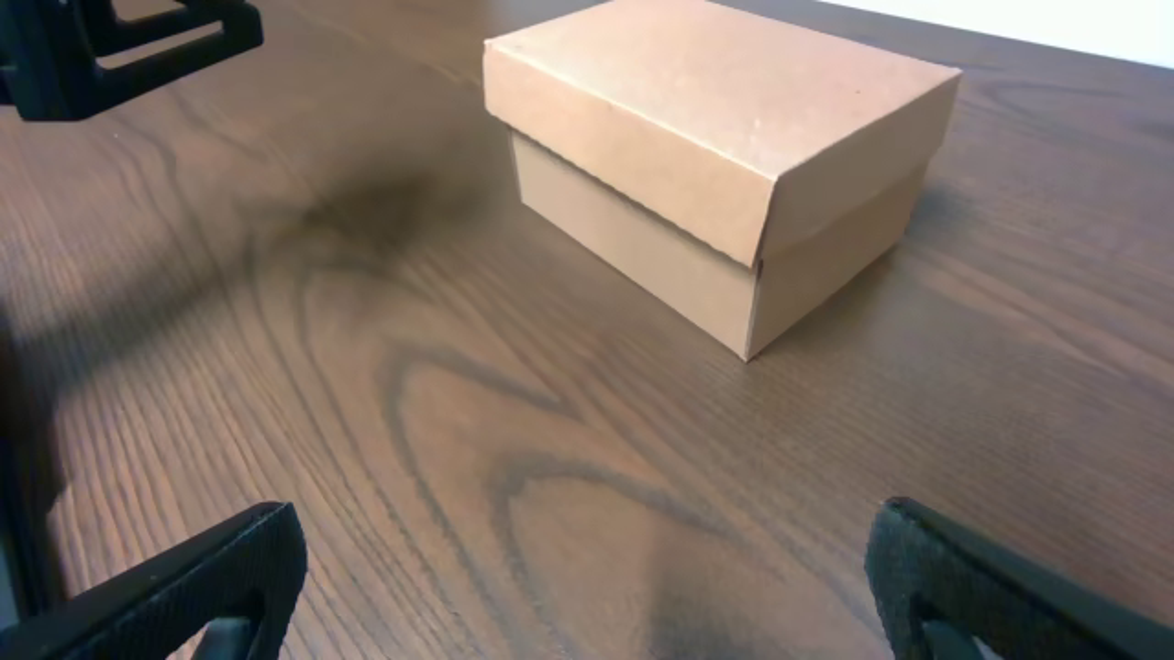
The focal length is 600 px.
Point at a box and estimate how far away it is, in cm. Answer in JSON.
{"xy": [727, 136], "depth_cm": 23.1}
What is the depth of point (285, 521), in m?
0.092
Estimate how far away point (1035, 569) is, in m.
0.066
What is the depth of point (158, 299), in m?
0.362
